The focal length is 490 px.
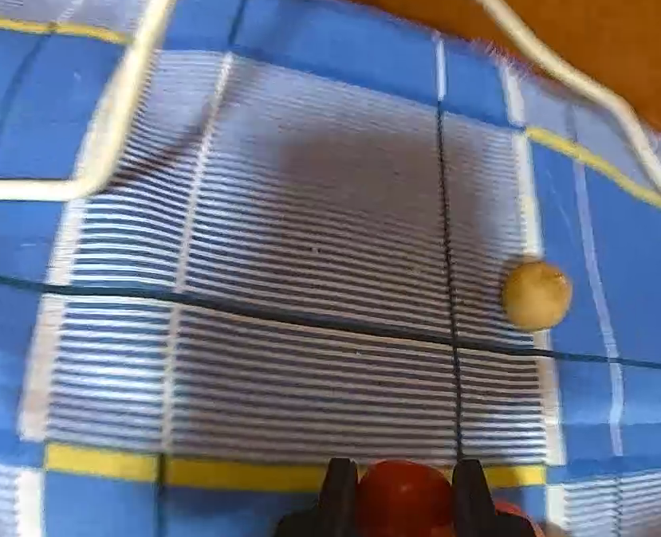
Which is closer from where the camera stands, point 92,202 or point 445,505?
point 445,505

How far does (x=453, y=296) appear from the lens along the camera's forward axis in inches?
6.60

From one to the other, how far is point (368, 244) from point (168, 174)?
0.070 m

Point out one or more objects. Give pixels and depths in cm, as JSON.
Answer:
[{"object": "tomato", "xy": [407, 505], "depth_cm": 10.7}]

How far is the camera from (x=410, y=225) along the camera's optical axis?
173mm

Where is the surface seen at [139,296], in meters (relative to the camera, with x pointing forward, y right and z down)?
(0.131, -0.054, 0.006)

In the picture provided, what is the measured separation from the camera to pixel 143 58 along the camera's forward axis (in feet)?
0.334

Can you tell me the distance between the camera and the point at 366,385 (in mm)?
143

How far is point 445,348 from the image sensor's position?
0.158 m

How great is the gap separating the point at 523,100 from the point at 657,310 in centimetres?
12.5

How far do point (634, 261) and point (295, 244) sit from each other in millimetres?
169

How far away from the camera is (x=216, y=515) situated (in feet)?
0.373

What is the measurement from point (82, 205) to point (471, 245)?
0.446ft

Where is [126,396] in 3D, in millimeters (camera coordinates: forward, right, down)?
(119, -55, 32)

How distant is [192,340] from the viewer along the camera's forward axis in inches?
5.15

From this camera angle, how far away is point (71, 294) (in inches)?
4.93

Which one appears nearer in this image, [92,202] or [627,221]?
[92,202]

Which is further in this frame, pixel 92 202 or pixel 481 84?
pixel 481 84
